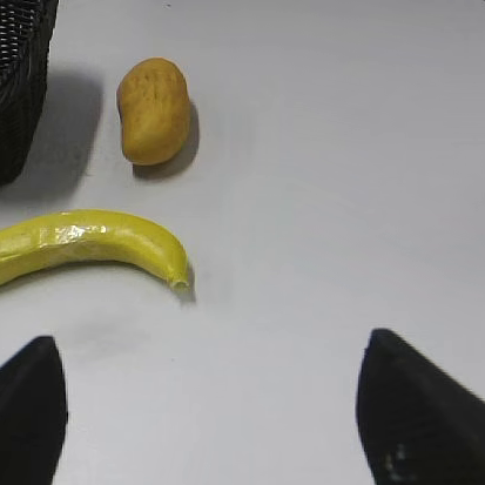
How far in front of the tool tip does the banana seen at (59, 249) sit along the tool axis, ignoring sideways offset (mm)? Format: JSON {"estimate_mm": 246}
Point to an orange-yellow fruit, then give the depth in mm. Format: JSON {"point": [153, 109], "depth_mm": 427}
